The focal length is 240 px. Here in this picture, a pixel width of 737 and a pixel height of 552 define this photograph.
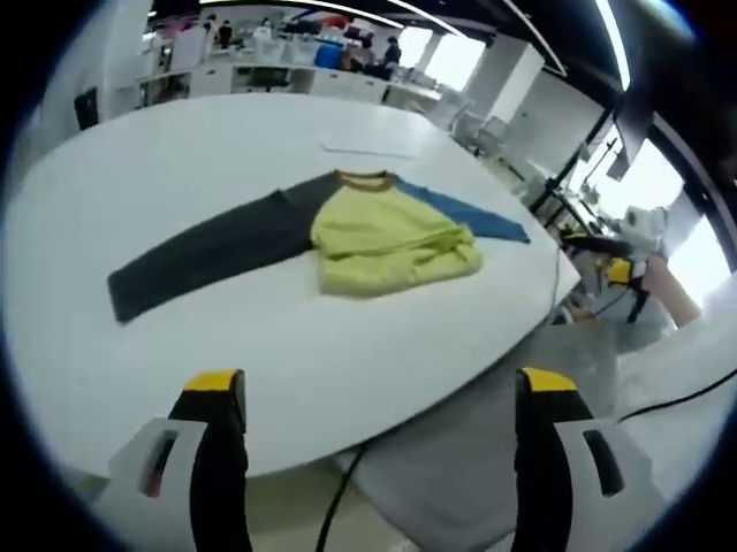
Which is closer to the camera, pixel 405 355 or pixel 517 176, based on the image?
pixel 405 355

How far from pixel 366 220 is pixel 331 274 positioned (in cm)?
14.0

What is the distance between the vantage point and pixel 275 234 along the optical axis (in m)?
0.331

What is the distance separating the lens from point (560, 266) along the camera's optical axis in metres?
0.628

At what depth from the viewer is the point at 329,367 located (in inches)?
9.78

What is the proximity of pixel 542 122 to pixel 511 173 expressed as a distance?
1.370 metres

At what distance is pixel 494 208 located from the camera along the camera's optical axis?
67.0 cm

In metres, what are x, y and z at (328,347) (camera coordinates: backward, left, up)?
(-0.262, 0.056, -0.087)

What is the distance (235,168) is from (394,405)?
49.1cm

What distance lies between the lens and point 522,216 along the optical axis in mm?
733

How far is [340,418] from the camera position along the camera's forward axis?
0.217 m

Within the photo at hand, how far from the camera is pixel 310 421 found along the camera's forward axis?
0.204 metres

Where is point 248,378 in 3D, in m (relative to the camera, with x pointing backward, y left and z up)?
(-0.207, 0.133, -0.112)

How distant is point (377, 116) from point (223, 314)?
0.961 meters

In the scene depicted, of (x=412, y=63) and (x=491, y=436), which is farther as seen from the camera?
(x=412, y=63)

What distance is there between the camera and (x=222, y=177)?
0.371m

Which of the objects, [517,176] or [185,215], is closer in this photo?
[185,215]

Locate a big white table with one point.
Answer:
(138, 207)
